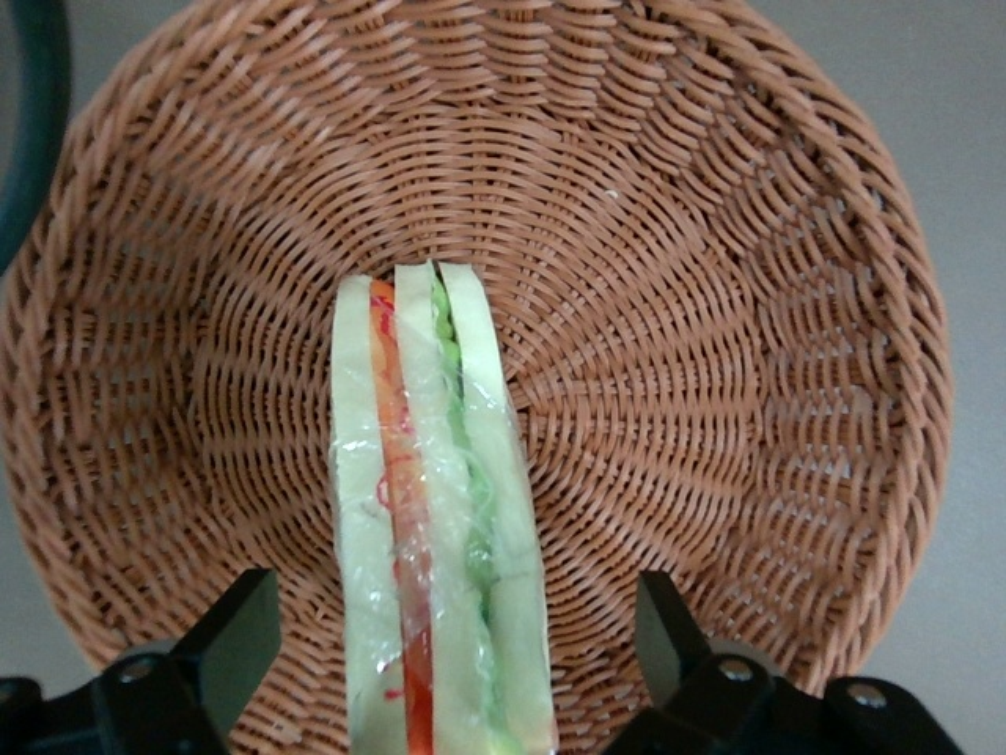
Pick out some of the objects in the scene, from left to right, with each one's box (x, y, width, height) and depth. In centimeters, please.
1. brown wicker basket: [0, 0, 951, 753]; 21.9 cm
2. wrapped sandwich: [330, 264, 226, 491]; 13.6 cm

